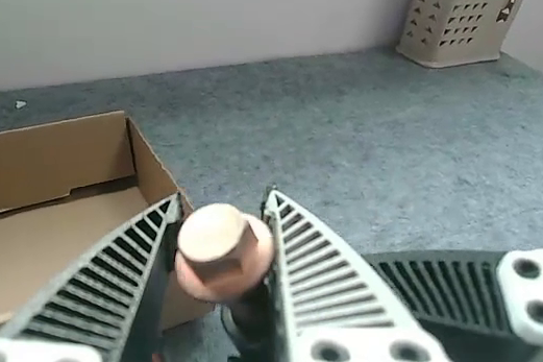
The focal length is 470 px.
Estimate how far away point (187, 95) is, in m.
0.486
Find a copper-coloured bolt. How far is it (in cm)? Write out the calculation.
Location: (217, 246)
Edge pixels: (178, 233), (263, 276)
Size in pixels = √((263 - 178)² + (276 - 233)²) = 95 px
True size ≈ 2.2 cm
Distance from the camera = focal length × true size / size in pixels = 470 × 2.2 / 95 = 10.9 cm
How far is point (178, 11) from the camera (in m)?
0.493
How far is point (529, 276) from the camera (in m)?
0.110
